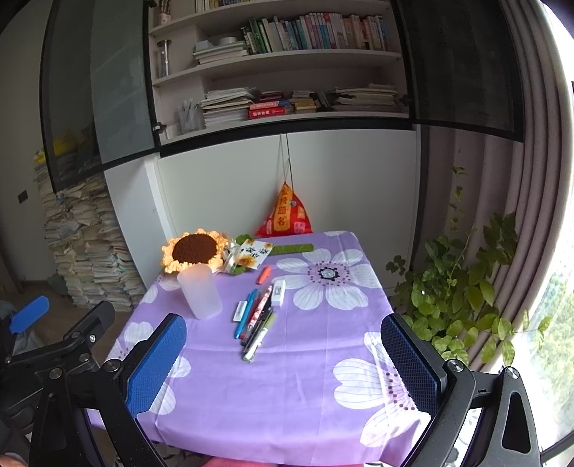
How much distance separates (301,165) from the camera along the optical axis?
856 mm

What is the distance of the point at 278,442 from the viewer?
0.220 metres

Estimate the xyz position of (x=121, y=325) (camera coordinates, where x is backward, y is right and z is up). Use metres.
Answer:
(-1.090, -1.001, -0.538)

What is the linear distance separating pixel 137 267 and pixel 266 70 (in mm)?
1115

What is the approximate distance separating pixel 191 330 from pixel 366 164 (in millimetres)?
808

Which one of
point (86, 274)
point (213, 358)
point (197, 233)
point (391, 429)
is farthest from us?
point (86, 274)

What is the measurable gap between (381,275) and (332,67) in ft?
3.430

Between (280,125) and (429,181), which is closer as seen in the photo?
(280,125)

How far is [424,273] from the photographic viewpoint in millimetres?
578

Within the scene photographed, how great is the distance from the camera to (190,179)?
86.3cm

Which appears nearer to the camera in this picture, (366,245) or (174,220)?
(174,220)

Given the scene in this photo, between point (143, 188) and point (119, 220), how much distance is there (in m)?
0.218

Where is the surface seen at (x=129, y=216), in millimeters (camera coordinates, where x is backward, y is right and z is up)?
(-851, -672, 83)

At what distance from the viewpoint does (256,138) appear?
808 millimetres

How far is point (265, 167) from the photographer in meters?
0.856

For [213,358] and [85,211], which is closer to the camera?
[213,358]

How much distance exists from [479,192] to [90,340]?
908 millimetres

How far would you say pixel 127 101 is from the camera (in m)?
0.679

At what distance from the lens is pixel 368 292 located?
0.474 m

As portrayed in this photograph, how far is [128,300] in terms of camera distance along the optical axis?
1162 millimetres

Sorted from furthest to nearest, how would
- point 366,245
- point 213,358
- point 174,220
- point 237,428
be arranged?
point 366,245, point 174,220, point 213,358, point 237,428

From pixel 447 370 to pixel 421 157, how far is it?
100.0 centimetres

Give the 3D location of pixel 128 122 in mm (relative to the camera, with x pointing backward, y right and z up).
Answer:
(-714, -627, 454)
